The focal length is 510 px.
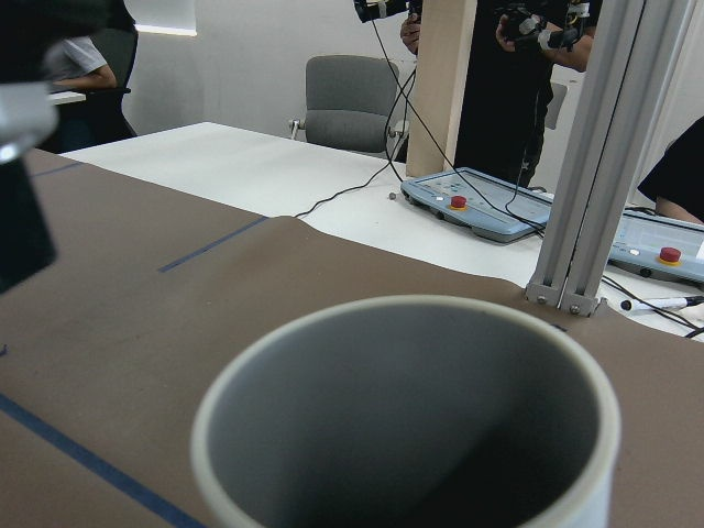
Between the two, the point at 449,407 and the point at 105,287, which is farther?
the point at 105,287

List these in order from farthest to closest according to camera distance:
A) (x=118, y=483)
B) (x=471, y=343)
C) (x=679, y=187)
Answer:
1. (x=679, y=187)
2. (x=118, y=483)
3. (x=471, y=343)

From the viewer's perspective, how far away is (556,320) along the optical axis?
50.9 centimetres

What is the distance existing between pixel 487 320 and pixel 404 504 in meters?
0.062

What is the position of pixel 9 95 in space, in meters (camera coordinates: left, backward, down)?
(0.110, -0.161, -0.053)

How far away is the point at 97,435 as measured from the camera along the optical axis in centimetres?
36.0

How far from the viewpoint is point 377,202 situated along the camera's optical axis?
1074mm

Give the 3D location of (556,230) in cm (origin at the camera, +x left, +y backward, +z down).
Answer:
(-19.8, -49.6, -3.1)

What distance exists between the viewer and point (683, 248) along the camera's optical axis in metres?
0.871

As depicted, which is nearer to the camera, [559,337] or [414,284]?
[559,337]

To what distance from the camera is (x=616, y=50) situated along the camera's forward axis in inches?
16.31

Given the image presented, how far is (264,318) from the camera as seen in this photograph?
49.8 centimetres

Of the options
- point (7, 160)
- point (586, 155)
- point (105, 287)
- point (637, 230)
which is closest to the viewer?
point (7, 160)

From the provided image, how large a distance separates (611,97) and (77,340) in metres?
0.509

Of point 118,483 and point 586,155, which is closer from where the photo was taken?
point 118,483

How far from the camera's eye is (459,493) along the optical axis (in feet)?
0.431

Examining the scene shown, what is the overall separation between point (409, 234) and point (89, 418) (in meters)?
0.657

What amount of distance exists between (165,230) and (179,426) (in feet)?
1.165

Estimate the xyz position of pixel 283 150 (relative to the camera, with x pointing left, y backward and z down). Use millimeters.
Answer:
(191, -1384, -306)

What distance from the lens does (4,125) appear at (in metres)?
0.160

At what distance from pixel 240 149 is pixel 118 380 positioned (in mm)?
1048

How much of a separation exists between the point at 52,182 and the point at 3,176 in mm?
732

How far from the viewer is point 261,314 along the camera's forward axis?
50.6 cm
